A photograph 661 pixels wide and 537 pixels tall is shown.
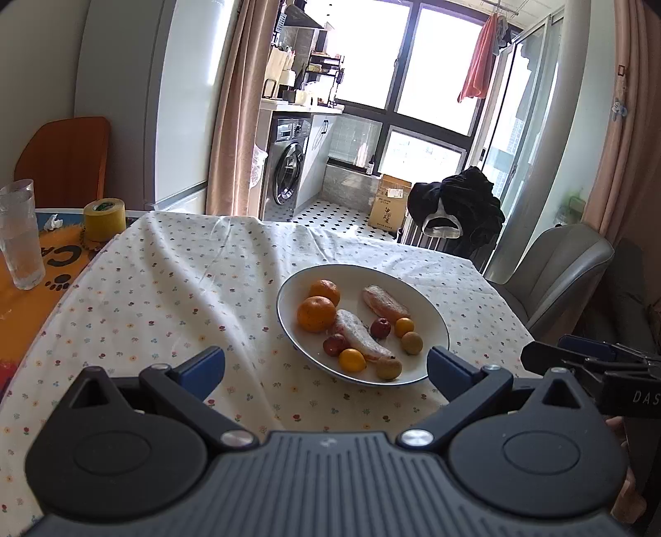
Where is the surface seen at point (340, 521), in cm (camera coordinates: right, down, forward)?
(0.2, 4.0, 3.8)

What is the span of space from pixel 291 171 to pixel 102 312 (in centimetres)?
185.3

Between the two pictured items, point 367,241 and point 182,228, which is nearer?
point 182,228

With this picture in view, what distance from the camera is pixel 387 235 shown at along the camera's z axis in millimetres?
2528

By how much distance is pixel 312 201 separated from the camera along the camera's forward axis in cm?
283.0

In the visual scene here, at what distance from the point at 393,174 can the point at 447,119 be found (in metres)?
0.77

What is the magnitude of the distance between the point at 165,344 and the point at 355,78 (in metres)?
2.97

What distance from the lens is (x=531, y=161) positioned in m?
1.11

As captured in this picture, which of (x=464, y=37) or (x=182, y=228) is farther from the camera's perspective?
(x=464, y=37)

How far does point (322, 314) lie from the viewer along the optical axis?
0.34m

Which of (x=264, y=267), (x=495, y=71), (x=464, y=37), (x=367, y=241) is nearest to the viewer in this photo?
(x=264, y=267)

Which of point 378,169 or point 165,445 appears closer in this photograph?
point 165,445

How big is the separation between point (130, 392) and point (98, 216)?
0.47 meters

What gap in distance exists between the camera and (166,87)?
0.74 metres

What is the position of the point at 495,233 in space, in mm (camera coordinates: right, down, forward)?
(740, -186, 1202)

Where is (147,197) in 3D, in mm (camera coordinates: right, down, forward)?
(-617, -269, 905)

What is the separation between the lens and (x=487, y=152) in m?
1.98

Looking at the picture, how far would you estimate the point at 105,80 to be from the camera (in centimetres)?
71.4

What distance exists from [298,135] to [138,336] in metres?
1.89

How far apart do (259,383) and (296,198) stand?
2.14 m

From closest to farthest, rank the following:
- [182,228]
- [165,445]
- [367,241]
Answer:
[165,445], [182,228], [367,241]

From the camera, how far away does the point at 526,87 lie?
1544mm

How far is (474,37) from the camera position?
1.89m
